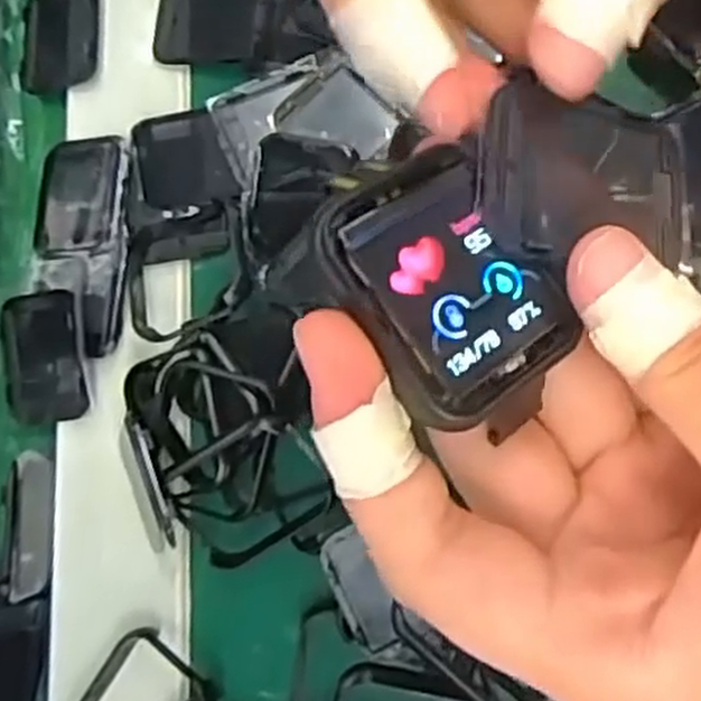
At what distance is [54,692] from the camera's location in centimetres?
28.2

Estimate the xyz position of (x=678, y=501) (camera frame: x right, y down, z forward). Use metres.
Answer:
(0.062, 0.028, 0.156)

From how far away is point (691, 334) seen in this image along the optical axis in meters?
0.132

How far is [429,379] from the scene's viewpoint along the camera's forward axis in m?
0.137

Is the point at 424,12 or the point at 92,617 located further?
the point at 92,617

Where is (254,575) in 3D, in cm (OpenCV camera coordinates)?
(-2.6, 6.5, 27.7)

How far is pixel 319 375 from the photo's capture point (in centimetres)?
13.5

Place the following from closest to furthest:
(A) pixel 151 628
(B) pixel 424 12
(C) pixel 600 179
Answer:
(B) pixel 424 12 → (C) pixel 600 179 → (A) pixel 151 628

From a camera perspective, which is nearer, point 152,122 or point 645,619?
point 645,619

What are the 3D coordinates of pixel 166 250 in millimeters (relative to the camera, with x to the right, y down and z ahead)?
(-56, -33, 289)

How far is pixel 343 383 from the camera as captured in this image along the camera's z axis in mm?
135

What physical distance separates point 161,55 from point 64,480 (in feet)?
0.456

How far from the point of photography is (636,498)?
0.501ft

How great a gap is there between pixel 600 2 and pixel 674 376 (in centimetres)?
6.5

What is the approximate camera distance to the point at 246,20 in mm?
288

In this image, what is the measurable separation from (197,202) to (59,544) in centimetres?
11.1

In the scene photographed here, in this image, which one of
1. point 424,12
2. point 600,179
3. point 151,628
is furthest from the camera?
point 151,628

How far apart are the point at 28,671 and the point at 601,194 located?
0.231m

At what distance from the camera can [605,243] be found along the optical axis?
0.137 meters

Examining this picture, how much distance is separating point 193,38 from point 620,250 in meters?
0.199

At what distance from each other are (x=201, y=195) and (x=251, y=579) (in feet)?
0.392

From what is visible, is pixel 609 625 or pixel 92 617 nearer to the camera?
pixel 609 625

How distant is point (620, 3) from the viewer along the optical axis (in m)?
0.136
